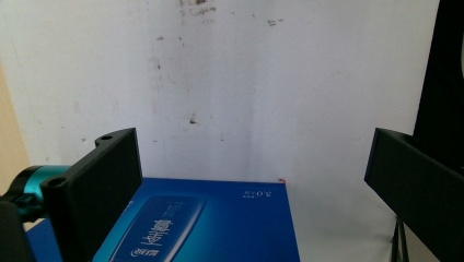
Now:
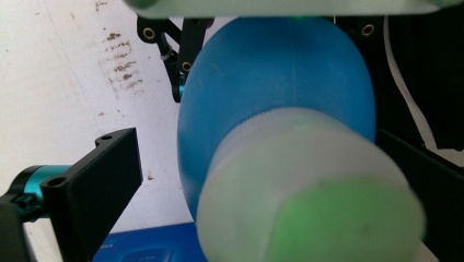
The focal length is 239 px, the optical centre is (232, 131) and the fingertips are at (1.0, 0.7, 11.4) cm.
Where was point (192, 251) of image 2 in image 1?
[230, 206]
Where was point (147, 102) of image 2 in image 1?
[213, 34]
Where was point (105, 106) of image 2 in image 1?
[167, 30]
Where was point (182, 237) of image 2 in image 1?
[219, 192]
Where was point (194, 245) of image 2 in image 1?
[233, 202]
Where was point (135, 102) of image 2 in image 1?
[200, 31]
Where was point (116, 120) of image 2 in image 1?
[175, 49]
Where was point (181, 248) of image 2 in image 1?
[216, 201]
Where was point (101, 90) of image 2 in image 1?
[168, 10]
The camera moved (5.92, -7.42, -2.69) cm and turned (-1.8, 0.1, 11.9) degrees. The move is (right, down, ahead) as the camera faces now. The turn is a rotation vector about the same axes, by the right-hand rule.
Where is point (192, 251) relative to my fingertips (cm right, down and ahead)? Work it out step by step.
Match in image 1: (230, 206)
Lens distortion: small
With the camera's turn undone = (230, 206) rotated by (1.8, -0.1, -11.9) degrees = (244, 197)
Disparity in y = 197 - 251 = -54 px
Pixels from centre = 197 - 131 = 66 px
Depth = (focal length · move down - pixels from centre · move ahead) / disparity = (239 · (-7.42) - 66 · (-2.69)) / (-54) = (-1773.38 - (-177.54)) / (-54) = -1595.84 / (-54) = 29.6 cm
Right of the camera ≈ -5.0 cm
Down from the camera ≈ 15.1 cm
Offset = (right, down, depth) - fingertips = (-5.0, 15.1, 29.6) - (1.0, 0.7, 11.4) = (-6.0, 14.4, 18.2) cm
If I closed now, would that point be between the fingertips? no
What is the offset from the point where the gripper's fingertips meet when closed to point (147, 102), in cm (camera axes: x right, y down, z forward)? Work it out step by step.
Match in image 1: (213, 34)
Lens distortion: small
With the camera's turn undone = (213, 34) rotated by (1.8, -0.1, -11.9) degrees = (192, 31)
Disparity in y = 31 - 102 = -71 px
Pixels from centre = 31 - 131 = -100 px
Depth = (focal length · move down - pixels from centre · move ahead) / disparity = (239 · (-7.42) - (-100) · (-2.69)) / (-71) = (-1773.38 - 269) / (-71) = -2042.38 / (-71) = 28.8 cm
Right of the camera = (x - centre x) · depth / focal length = (147 - 232) · 28.8 / 239 = -10.2 cm
Down from the camera = (y - centre y) · depth / focal length = (102 - 131) · 28.8 / 239 = -3.5 cm
Offset = (right, down, depth) - fingertips = (-10.2, -3.5, 28.8) - (1.0, 0.7, 11.4) = (-11.2, -4.2, 17.4) cm
If I closed now, would that point be between the fingertips? no
